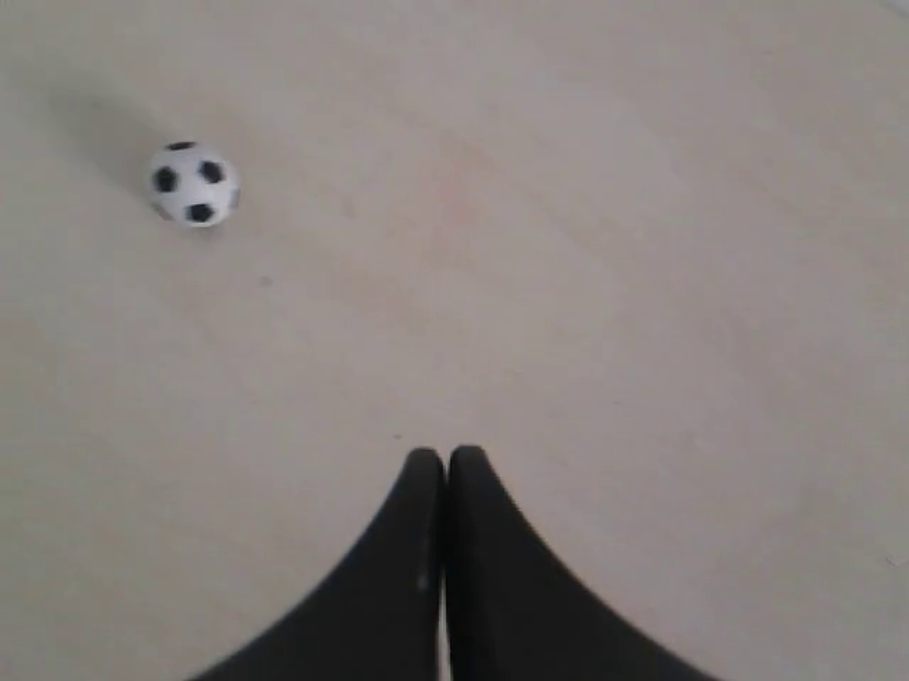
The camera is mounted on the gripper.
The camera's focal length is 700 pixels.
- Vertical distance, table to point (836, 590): 0.0cm
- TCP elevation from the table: 18.2cm
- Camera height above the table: 30.5cm
